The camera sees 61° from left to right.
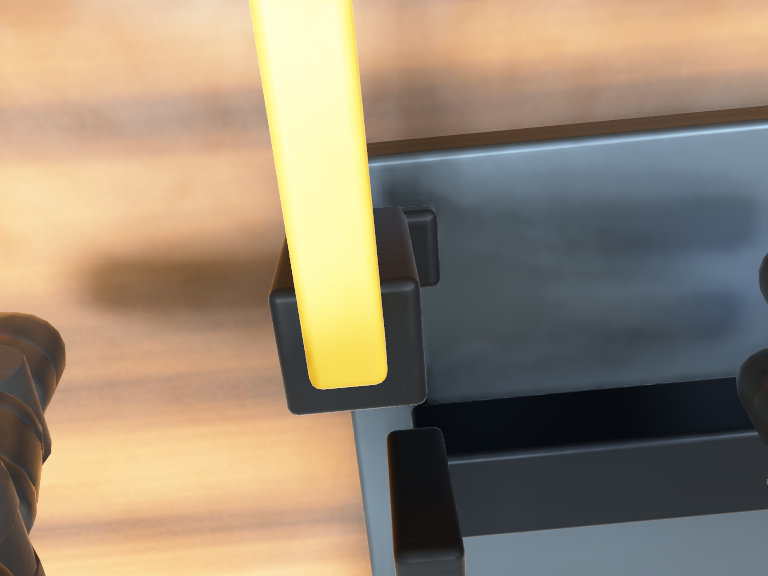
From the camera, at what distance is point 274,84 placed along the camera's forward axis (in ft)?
0.26

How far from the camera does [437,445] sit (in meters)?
0.13

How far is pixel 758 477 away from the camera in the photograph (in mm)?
149

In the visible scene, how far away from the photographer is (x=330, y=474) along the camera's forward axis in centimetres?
19.1

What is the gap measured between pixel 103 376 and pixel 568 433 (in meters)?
0.12

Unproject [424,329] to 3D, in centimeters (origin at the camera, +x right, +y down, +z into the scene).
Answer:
(1.0, 1.0, 15.4)

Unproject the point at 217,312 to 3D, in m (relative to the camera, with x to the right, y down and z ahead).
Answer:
(-0.042, 0.006, 0.167)

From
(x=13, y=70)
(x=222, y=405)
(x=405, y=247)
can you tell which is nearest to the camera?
(x=405, y=247)

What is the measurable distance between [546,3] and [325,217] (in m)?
0.08

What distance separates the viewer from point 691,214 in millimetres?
144

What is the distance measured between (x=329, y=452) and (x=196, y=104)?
0.10 m

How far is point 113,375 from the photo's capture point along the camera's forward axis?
6.85 inches

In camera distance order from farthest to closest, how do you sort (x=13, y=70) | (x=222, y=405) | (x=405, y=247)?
(x=222, y=405) → (x=13, y=70) → (x=405, y=247)

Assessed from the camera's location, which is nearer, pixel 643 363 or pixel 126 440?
pixel 643 363

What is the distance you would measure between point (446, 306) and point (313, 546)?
0.10 metres

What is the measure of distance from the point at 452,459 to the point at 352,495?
0.201 feet

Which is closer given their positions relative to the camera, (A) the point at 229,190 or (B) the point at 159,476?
(A) the point at 229,190

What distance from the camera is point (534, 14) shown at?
5.50 inches

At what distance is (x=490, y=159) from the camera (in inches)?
5.41

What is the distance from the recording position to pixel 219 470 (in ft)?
0.62

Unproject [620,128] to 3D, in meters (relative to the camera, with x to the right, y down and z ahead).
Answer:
(0.051, -0.034, 0.140)

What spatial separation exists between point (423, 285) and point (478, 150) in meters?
0.03

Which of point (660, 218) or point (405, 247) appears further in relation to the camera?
point (660, 218)
